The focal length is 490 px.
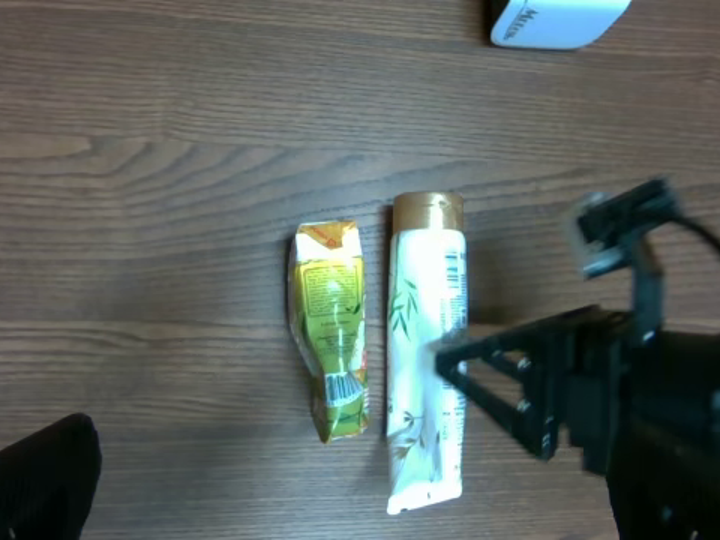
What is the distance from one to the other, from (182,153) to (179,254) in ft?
0.228

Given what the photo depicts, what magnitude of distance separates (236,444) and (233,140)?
0.210m

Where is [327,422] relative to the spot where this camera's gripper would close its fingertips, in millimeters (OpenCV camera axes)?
(-16, 54, 187)

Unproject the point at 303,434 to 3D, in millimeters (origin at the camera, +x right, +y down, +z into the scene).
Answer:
(-39, 114, 337)

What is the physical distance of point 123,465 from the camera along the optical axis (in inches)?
12.35

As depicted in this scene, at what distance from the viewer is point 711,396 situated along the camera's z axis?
0.207 m

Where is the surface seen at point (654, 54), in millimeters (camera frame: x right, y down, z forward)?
(246, -180, 410)

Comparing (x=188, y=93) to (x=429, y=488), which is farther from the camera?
(x=188, y=93)

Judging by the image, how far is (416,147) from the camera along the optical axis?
36.4 cm

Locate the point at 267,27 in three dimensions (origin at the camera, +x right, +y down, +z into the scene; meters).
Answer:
(-0.067, -0.175, 0.348)

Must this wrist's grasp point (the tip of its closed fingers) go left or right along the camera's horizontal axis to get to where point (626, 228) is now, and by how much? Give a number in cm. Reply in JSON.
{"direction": "right", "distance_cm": 12.8}

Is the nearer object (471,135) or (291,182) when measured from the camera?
(291,182)

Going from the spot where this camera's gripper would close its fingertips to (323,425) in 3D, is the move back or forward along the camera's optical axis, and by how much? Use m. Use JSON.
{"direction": "forward", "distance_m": 0.195}

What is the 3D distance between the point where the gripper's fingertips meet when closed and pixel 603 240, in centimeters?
19.2

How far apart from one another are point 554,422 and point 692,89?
34.7 cm

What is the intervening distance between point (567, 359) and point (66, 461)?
0.205 metres

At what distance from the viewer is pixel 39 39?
0.318 meters

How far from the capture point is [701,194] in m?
0.410

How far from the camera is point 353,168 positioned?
35.4 cm

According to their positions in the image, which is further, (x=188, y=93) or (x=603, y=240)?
(x=188, y=93)

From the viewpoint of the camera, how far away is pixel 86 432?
0.091 m

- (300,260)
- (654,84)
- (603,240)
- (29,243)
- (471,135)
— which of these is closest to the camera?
(603,240)

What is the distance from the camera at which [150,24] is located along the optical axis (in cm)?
33.3

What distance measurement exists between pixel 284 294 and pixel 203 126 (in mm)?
130

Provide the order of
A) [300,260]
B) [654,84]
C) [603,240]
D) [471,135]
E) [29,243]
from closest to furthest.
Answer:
1. [603,240]
2. [300,260]
3. [29,243]
4. [471,135]
5. [654,84]

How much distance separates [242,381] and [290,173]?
0.149 metres

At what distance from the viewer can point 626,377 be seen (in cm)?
22.4
